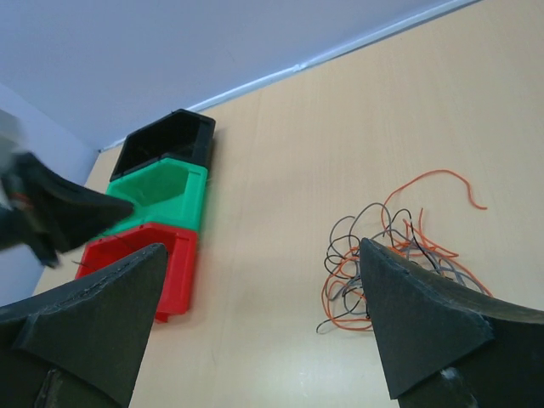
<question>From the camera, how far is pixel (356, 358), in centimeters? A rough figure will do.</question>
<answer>32cm.</answer>
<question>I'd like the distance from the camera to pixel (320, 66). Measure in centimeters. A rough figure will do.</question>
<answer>60cm.</answer>
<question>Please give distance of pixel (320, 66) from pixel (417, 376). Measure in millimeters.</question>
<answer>592mm.</answer>
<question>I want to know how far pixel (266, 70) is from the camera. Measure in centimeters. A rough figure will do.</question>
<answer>67cm.</answer>
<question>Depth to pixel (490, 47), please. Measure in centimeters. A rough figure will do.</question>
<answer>44cm.</answer>
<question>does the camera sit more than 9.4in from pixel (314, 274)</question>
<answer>Yes.</answer>
